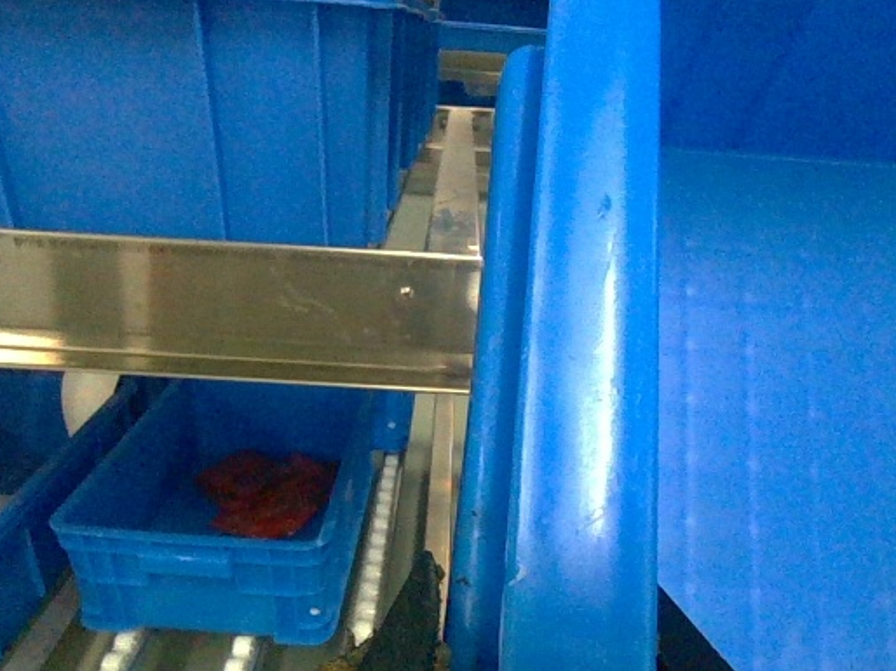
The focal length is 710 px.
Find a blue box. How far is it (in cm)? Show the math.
Position in the image: (150, 562)
Edges: (72, 497), (362, 520)
Apparent size = √((362 − 72)² + (520 − 497)²) = 291 px
True size ≈ 34.8 cm
Distance from the camera = focal length × true size / apparent size = 710 × 34.8 / 291 = 84.9 cm
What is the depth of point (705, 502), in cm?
22.3
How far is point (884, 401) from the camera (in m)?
0.262
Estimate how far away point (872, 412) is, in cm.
26.3
